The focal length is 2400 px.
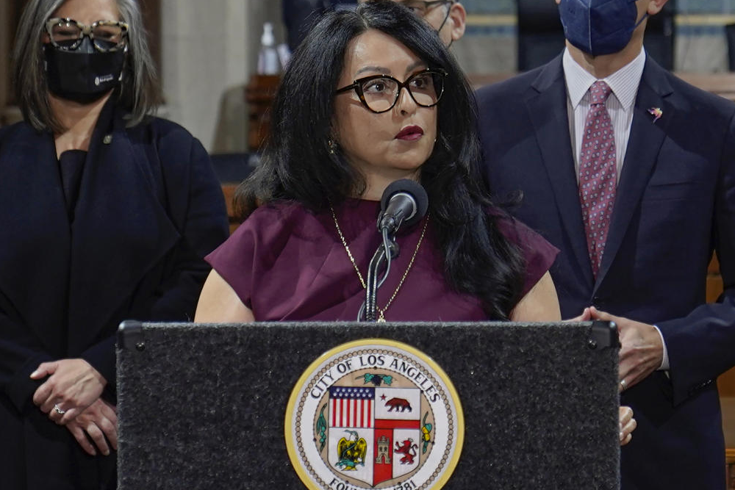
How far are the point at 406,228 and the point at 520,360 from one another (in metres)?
0.92

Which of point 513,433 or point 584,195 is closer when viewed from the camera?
point 513,433

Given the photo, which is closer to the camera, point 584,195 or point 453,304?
point 453,304

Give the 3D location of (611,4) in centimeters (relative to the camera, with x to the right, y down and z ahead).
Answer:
(44, -43, 431)

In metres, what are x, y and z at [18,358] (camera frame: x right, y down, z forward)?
(-0.67, 0.22, 4.57)

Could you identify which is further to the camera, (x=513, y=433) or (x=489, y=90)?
(x=489, y=90)

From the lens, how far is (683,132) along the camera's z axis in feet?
13.8

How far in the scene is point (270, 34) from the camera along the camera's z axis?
1464 cm

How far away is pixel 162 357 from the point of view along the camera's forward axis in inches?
102

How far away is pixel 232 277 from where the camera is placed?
134 inches

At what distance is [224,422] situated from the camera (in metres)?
2.58

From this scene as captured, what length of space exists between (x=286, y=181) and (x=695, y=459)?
986mm

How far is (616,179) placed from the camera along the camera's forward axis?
13.8 feet

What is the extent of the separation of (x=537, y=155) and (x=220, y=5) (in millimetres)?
11004

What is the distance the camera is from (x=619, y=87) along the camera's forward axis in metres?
4.34

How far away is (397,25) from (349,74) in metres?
0.10

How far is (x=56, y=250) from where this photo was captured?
471 centimetres

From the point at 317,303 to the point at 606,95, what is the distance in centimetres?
116

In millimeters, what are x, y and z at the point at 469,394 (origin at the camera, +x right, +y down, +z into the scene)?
(108, 159, 2557)

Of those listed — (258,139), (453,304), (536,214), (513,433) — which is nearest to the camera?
(513,433)

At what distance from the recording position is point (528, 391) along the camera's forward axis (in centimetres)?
257

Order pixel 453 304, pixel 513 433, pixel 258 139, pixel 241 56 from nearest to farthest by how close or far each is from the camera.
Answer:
1. pixel 513 433
2. pixel 453 304
3. pixel 258 139
4. pixel 241 56

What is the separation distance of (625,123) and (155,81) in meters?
1.28
